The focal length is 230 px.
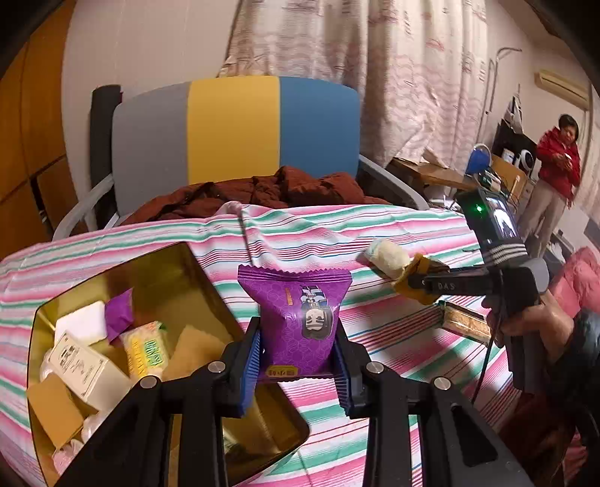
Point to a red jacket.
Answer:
(555, 168)

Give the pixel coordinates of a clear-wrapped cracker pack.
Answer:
(465, 322)

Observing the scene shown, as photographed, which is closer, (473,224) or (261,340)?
(261,340)

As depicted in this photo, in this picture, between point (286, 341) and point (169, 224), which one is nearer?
point (286, 341)

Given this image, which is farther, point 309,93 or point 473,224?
point 309,93

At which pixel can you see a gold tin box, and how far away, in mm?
[180, 277], 301 mm

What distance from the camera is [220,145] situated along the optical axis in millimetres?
789

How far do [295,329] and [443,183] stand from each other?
1097 mm

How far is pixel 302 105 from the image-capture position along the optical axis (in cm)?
79.1

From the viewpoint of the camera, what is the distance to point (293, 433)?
0.526 ft

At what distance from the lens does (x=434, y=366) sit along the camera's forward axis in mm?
222

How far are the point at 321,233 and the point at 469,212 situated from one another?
0.268 metres

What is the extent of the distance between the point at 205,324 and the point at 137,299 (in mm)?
115

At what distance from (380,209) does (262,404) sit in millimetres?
464

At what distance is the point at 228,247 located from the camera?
0.360 m

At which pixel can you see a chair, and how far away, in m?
[240,130], 0.781 m

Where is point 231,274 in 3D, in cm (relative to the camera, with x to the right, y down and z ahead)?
(-8.8, 1.9, 31.0)

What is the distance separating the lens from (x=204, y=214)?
0.591 meters

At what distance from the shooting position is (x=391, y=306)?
299 millimetres

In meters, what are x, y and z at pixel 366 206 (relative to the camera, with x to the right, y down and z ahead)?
(0.164, -0.123, 0.497)

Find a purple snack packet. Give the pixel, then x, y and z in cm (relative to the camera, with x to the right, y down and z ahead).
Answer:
(298,318), at (0.2, 2.4, 9.3)

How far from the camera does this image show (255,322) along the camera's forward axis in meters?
0.109
